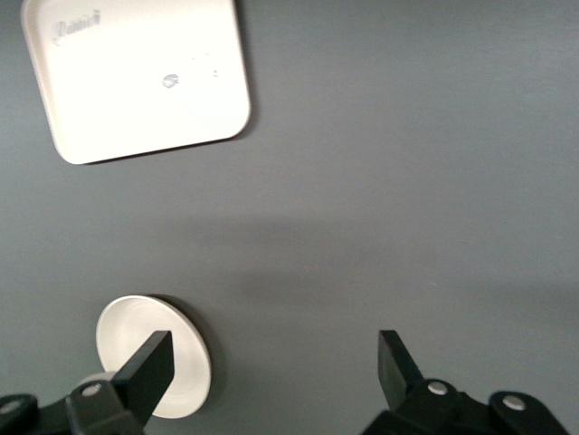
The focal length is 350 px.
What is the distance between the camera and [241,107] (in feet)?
1.330

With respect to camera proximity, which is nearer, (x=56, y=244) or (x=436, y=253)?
(x=436, y=253)

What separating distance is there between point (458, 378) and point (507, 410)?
361 mm

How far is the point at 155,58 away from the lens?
1.406 feet

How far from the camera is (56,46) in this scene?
47.0cm

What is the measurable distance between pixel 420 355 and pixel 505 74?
1.020 ft

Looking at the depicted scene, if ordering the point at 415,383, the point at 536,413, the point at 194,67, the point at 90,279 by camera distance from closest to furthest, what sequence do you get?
the point at 536,413
the point at 415,383
the point at 194,67
the point at 90,279

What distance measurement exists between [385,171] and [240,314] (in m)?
0.267

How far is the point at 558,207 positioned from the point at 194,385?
50.6 cm

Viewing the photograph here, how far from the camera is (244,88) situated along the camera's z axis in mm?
399

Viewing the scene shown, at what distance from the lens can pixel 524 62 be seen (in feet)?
1.039

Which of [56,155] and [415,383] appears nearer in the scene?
[415,383]

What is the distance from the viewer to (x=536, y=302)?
35.8 cm

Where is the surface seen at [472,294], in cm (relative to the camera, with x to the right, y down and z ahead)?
(19.5, 8.2, 37.6)

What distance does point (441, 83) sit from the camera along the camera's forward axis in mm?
341

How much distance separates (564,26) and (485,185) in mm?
147

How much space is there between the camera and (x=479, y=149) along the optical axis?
34.3 cm

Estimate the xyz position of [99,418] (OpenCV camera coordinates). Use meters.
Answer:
(-0.052, 0.054, 0.094)

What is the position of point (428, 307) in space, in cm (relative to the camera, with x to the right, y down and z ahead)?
(15.4, 10.0, 39.4)

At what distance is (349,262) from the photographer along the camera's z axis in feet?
1.348

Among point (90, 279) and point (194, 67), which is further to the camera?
point (90, 279)

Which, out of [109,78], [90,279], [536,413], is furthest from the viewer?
[90,279]

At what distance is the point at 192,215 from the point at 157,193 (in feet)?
0.191
